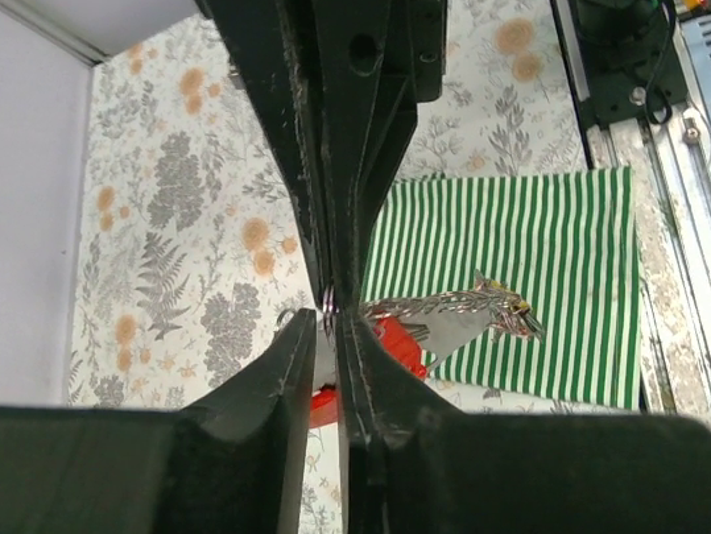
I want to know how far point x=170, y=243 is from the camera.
678 millimetres
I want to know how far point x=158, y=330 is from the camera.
654 millimetres
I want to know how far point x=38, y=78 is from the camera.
790 millimetres
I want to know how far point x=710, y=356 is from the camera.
394 millimetres
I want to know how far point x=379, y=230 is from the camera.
532 millimetres
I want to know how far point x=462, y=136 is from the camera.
522 millimetres
